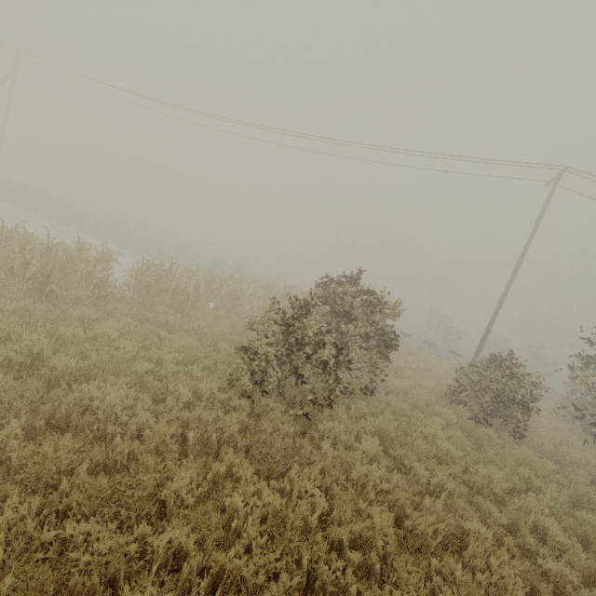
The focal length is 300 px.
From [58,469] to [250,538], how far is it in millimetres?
2350

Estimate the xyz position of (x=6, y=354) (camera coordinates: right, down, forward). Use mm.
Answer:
(-4929, 951, 5031)

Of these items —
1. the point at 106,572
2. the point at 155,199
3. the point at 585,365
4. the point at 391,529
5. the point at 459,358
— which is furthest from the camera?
the point at 155,199

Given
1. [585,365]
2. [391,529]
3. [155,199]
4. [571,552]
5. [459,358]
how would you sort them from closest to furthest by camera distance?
[391,529], [571,552], [585,365], [459,358], [155,199]

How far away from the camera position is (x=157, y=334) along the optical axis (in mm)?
8789

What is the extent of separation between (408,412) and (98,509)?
7931mm

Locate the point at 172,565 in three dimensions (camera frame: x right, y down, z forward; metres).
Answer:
(-1.36, 2.91, 3.24)

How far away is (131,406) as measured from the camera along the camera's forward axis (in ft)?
17.3

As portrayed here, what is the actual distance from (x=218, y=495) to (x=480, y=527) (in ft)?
14.0

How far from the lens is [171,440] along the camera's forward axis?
4656mm

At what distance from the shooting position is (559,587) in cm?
454

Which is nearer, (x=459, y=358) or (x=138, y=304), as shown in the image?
(x=138, y=304)

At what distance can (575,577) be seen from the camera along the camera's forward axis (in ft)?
14.5

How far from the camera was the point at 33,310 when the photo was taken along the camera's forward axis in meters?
6.82

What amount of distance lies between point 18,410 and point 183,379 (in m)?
2.52

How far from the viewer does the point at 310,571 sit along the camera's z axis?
3.57 m

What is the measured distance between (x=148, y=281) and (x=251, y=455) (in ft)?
24.7

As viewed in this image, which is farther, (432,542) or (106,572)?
(432,542)

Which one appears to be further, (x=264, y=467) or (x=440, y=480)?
(x=440, y=480)

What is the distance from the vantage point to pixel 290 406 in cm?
708
